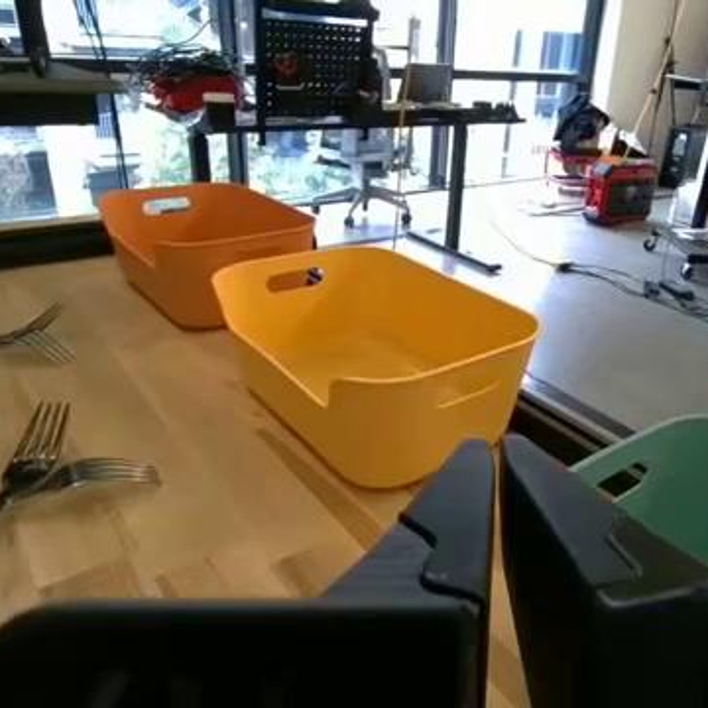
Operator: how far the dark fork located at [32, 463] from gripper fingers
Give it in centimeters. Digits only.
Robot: 34.0
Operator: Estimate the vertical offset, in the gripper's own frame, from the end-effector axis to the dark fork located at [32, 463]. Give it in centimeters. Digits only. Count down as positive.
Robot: 12.4
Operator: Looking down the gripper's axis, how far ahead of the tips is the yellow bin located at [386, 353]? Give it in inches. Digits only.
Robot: 14.6
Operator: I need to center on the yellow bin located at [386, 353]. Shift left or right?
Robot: left
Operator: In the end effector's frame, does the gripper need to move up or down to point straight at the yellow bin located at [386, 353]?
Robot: down
